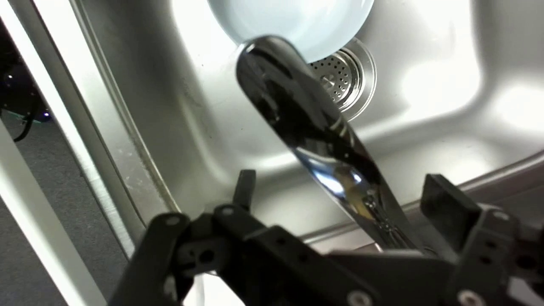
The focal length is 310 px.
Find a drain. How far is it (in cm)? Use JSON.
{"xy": [337, 79], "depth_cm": 41.9}
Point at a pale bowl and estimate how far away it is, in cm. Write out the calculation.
Position in the image: (293, 21)
Endpoints: (224, 31), (357, 31)
Size in the image = 357 - 224 = 133 px
Physical size ≈ 15.5 cm
Depth = focal length × physical size / size in the image = 310 × 15.5 / 133 = 36.1 cm
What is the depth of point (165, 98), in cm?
37.2
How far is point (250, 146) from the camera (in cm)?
43.1
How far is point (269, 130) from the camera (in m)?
0.428
